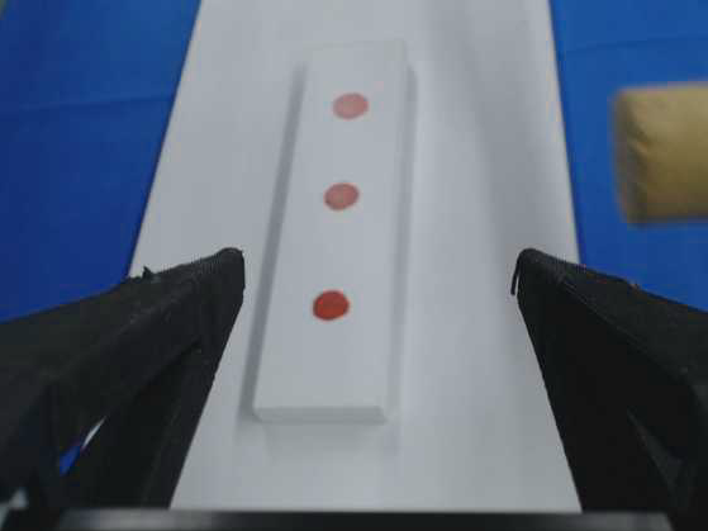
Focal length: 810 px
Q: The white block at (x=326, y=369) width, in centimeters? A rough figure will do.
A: Probably around 6 cm.
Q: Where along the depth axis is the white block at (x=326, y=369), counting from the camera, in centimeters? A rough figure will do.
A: Approximately 35 cm.
